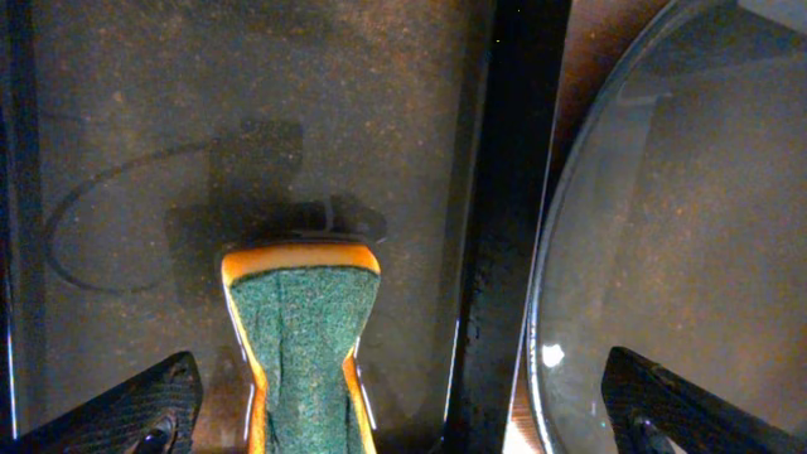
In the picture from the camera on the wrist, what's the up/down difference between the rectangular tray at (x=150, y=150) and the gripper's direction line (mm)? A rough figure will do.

Up: 34 millimetres

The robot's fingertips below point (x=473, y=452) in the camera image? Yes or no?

No

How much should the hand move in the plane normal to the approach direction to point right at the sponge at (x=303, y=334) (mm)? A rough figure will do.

Left: 33 millimetres; down: 20 millimetres

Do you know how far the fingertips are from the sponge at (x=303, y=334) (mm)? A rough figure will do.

Around 54 millimetres

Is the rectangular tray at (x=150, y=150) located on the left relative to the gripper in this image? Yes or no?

Yes

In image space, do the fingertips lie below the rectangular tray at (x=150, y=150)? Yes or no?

Yes

